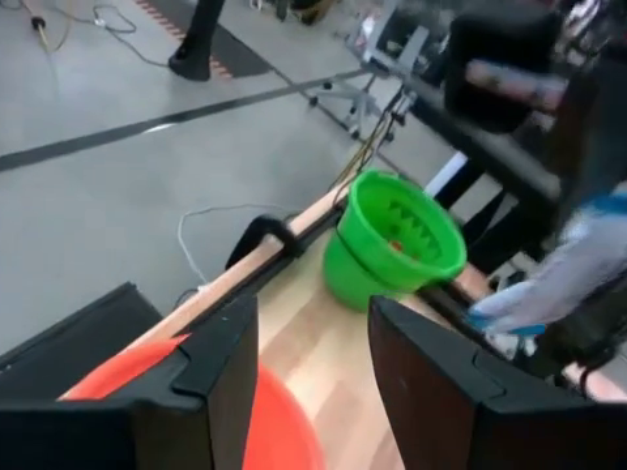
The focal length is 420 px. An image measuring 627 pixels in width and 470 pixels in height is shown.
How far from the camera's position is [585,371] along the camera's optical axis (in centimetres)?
61.6

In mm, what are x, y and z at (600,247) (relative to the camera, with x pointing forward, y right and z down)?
(132, 85, 4)

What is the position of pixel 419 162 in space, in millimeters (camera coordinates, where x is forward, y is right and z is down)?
(3125, 755, -521)

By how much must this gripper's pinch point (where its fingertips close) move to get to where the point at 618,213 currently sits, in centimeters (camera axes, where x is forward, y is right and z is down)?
(2.0, 8.7, -2.6)

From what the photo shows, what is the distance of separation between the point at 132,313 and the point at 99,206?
0.906 metres

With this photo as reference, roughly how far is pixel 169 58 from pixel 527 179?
7.417 feet

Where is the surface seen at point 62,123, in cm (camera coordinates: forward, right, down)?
(170.4, -106.9, -47.5)

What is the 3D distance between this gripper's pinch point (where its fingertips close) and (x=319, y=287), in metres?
0.466

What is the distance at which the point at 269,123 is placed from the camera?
2.542 m

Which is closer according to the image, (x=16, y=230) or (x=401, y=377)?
(x=401, y=377)

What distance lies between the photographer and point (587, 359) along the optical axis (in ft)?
1.977

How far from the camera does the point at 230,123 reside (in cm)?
233.4

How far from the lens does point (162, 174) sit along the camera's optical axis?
1799 mm

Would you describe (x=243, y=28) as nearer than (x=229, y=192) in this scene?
No

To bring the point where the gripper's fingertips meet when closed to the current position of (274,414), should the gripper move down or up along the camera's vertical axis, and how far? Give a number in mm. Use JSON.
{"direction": "down", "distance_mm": 106}

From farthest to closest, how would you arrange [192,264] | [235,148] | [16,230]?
[235,148]
[192,264]
[16,230]

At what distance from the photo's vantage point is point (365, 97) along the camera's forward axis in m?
3.273

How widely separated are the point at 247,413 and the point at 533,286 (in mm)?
104

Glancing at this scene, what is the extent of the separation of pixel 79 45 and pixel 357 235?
2.293 m

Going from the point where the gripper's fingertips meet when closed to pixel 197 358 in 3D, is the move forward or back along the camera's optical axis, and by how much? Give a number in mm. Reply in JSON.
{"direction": "back", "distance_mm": 41}

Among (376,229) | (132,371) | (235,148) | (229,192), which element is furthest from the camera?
(235,148)

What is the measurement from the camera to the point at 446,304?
662 millimetres

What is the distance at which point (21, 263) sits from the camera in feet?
4.040

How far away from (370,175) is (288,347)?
24.2 centimetres

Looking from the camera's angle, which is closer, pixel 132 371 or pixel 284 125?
pixel 132 371

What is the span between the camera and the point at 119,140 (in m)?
1.813

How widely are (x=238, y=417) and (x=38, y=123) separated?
198.2cm
